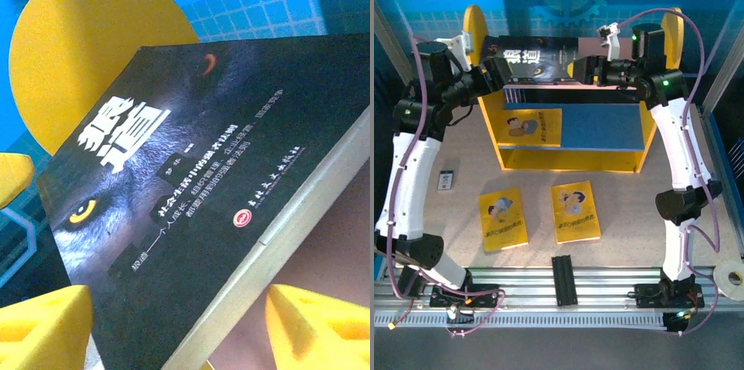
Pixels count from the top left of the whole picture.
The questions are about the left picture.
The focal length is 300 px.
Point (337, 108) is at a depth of 0.10 m.
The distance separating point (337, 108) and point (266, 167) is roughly 0.03 m.
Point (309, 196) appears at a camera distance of 0.09 m.
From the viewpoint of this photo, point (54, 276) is 0.75 m away.
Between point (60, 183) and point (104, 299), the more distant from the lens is point (60, 183).
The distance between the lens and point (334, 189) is 0.09 m.
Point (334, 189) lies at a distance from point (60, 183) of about 0.17 m.
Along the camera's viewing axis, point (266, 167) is 0.10 m out.
